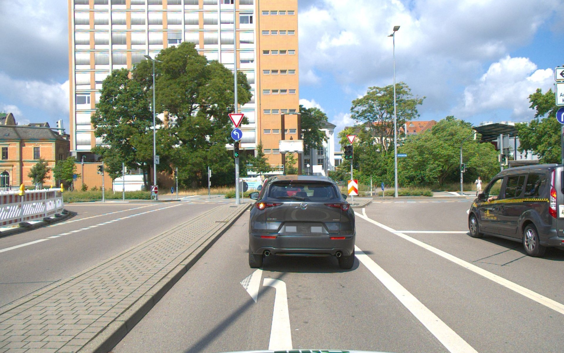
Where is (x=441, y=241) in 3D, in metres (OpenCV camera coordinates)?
(3.82, 1.58, 11.68)

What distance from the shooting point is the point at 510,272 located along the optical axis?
7787 mm

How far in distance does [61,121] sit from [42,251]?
30595 millimetres

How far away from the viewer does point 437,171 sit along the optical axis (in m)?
53.6

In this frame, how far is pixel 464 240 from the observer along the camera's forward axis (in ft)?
38.9

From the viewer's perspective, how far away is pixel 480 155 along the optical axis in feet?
193

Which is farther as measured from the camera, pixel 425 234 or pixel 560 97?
pixel 560 97

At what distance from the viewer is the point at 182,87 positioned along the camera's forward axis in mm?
62674

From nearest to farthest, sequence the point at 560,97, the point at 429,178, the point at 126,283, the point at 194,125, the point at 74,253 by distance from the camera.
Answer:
the point at 126,283 → the point at 74,253 → the point at 560,97 → the point at 194,125 → the point at 429,178

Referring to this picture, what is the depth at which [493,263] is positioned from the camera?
8.64 meters

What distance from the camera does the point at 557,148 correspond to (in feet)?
178

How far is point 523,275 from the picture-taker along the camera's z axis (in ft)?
24.8

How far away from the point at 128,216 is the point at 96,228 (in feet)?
15.3

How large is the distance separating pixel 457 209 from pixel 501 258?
14.1m

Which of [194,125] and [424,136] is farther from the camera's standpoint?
[194,125]

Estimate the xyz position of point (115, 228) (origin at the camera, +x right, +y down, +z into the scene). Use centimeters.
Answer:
(-543, 164, 1500)

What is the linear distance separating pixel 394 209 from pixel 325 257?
16.2 meters

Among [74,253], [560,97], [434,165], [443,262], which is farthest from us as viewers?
[434,165]

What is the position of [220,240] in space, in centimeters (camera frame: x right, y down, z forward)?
(-157, 150, 1117)

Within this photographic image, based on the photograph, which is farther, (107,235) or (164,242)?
(107,235)

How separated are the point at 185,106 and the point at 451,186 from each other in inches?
1379

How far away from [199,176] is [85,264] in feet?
228

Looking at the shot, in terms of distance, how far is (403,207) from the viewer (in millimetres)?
23837
